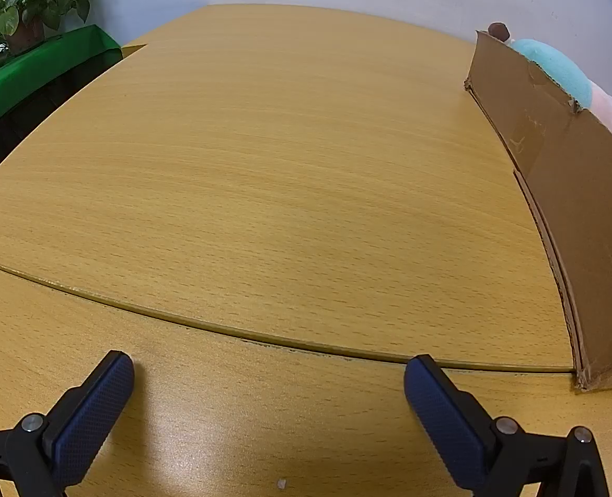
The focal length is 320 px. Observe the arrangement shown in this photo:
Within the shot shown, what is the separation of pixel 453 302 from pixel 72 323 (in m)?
0.164

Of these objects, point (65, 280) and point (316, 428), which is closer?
point (316, 428)

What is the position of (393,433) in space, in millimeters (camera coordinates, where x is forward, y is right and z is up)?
(96, 32, -63)

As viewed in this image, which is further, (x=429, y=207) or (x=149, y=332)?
(x=429, y=207)

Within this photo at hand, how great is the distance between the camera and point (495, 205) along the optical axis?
0.178 metres

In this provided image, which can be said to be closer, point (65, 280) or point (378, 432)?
point (378, 432)

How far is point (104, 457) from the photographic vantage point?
76mm

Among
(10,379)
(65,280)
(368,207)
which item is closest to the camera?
(10,379)

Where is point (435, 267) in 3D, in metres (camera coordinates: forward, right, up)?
(0.141, 0.061, -0.008)

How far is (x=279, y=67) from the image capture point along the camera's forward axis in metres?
0.281

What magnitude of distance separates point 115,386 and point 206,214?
92 mm

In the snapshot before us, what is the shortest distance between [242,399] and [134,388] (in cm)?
4.0

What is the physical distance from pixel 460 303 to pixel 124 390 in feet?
0.452

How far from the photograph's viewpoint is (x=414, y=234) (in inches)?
6.00

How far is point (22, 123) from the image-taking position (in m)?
0.512

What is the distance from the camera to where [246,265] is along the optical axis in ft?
0.435

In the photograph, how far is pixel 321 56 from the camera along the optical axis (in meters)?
0.315

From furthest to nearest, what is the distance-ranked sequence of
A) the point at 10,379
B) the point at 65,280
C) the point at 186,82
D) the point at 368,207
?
the point at 186,82 > the point at 368,207 > the point at 65,280 > the point at 10,379

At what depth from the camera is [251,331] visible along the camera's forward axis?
115mm

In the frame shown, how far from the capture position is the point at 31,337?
0.097m

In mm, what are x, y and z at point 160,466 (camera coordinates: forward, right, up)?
(79, -46, -72)

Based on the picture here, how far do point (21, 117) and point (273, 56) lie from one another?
2.265ft

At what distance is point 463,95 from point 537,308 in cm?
26.2
